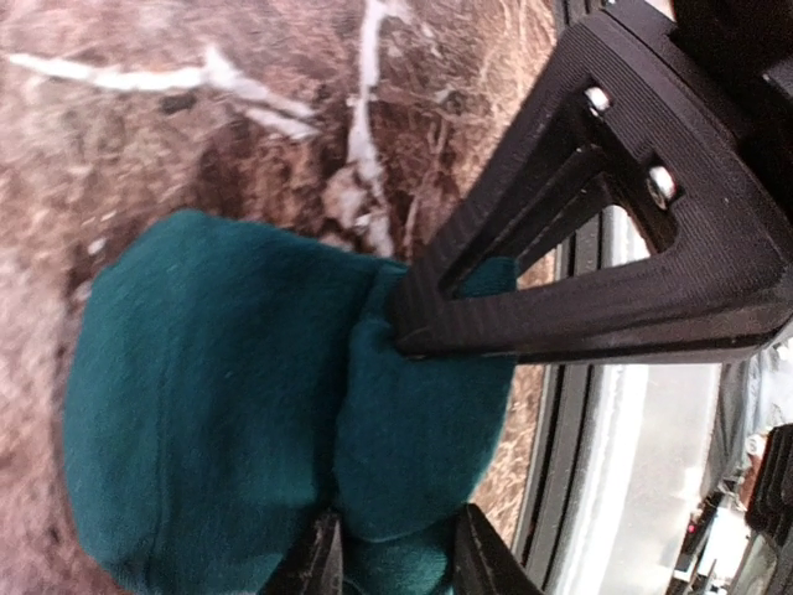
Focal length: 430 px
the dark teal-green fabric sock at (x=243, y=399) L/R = left
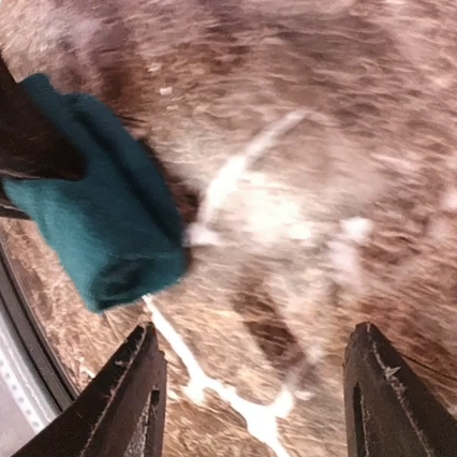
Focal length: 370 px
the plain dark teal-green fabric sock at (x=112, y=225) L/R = left
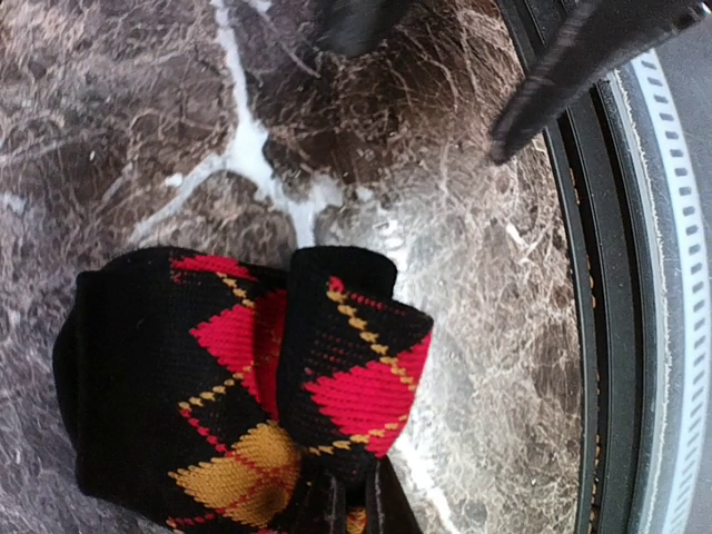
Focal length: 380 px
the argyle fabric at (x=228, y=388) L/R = left
